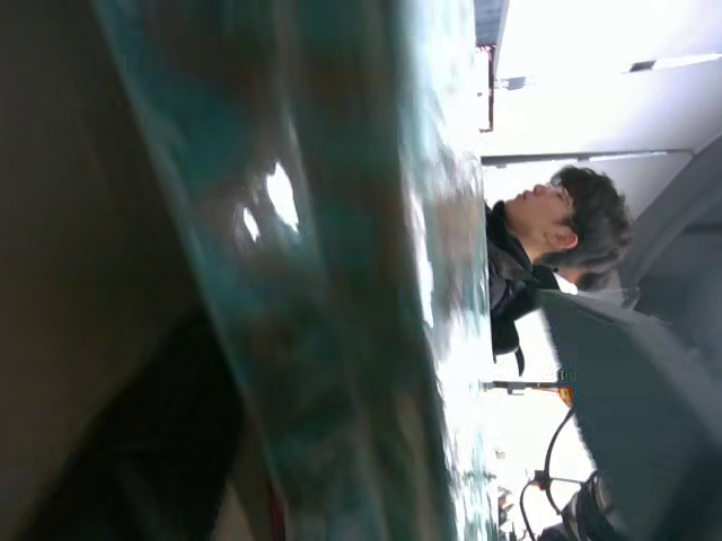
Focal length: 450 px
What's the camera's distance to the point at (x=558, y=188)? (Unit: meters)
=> 0.981 meters
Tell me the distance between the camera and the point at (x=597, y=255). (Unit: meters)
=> 0.969 meters
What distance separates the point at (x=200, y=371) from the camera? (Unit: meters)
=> 0.069 meters
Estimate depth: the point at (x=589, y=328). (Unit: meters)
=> 0.078 meters
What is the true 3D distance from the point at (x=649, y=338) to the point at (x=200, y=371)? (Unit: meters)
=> 0.067 meters
